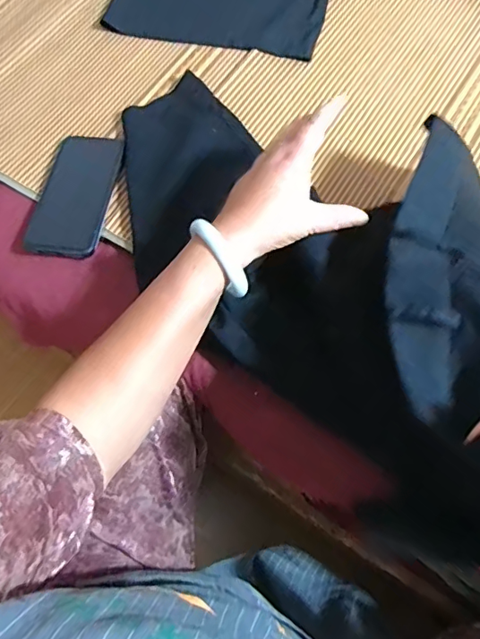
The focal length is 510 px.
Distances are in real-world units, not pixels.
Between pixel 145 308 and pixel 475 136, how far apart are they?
1.456 ft

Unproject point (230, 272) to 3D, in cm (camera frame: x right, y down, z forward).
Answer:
(-0.8, -3.9, 42.2)

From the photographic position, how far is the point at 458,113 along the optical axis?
2.008ft

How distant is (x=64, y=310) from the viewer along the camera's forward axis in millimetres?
544

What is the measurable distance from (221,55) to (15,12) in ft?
1.009

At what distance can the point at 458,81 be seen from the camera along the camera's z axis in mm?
631

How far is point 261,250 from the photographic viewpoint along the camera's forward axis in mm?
427

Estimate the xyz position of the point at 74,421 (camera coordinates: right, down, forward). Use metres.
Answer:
(-0.128, 0.078, 0.394)

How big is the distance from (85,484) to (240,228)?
0.228 m

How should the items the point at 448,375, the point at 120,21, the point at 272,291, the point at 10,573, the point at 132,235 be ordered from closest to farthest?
1. the point at 10,573
2. the point at 448,375
3. the point at 272,291
4. the point at 132,235
5. the point at 120,21

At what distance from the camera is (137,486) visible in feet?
1.524

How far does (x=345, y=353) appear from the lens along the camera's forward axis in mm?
473

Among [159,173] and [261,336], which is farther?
[159,173]

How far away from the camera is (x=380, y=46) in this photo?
65.8 cm

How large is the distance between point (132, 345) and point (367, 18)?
55.8 cm

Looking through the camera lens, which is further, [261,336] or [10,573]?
[261,336]

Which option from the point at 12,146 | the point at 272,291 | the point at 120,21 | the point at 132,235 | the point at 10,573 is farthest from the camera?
the point at 120,21

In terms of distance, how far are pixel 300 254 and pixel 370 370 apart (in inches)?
4.84

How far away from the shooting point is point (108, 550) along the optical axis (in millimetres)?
460

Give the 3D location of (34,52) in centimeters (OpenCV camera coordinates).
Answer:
(-27.4, -35.6, 68.1)

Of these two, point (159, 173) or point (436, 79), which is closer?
point (159, 173)

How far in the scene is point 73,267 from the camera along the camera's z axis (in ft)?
1.773

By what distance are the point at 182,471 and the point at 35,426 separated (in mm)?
178
